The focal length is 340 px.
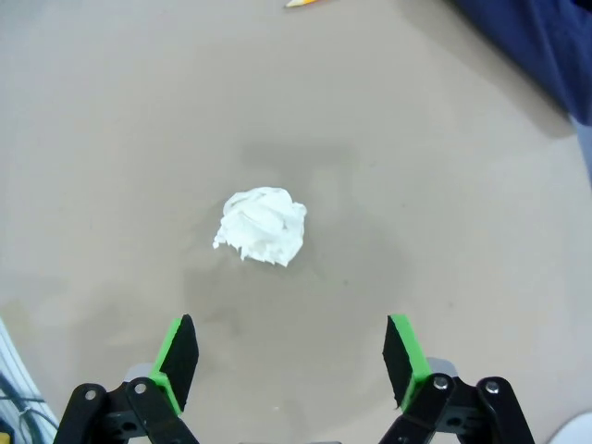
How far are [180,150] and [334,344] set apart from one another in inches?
7.14

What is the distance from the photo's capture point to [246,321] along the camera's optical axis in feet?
0.778

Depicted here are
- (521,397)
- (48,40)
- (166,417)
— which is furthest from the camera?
(521,397)

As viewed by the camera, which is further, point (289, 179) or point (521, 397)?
point (521, 397)

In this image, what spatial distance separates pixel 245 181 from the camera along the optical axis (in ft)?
0.754

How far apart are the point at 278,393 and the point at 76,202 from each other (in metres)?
0.220

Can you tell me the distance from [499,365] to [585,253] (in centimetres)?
14.5

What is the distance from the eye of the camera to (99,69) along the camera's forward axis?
0.217m

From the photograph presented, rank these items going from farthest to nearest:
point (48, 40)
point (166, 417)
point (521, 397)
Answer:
point (521, 397)
point (48, 40)
point (166, 417)

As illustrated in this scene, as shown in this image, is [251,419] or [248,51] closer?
[248,51]

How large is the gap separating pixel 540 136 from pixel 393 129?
14.9 cm

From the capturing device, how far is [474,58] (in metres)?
0.230

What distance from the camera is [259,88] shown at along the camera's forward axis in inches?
8.87

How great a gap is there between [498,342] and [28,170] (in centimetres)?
43.7

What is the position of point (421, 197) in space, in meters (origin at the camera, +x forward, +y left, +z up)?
(0.236, -0.092, 0.024)

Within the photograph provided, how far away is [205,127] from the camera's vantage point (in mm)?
226

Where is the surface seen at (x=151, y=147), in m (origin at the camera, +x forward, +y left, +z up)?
(0.225, 0.106, 0.060)

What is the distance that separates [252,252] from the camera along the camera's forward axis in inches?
8.79

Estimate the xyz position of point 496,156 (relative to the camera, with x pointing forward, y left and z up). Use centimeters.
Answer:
(23.7, -16.3, 6.0)

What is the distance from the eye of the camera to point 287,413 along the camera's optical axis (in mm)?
245

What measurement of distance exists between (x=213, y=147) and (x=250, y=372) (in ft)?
0.554

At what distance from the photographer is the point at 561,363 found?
0.256 meters

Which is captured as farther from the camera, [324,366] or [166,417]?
[324,366]
